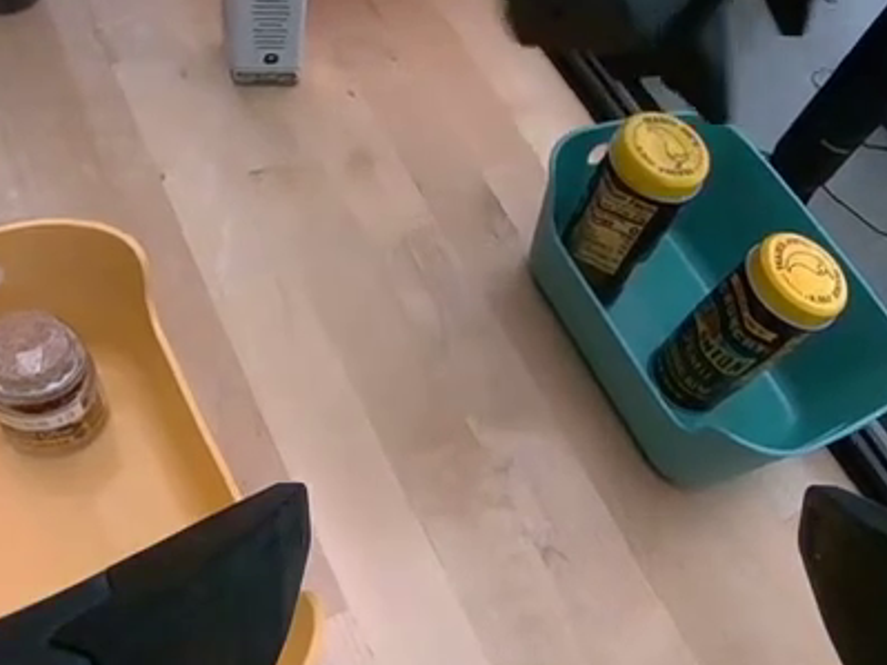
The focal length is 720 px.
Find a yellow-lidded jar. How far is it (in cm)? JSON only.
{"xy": [652, 172], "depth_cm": 34.4}
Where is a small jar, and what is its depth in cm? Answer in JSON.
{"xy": [34, 372], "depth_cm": 26.2}
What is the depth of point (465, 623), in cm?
32.5
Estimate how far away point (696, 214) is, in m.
0.463
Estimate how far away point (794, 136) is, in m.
1.549
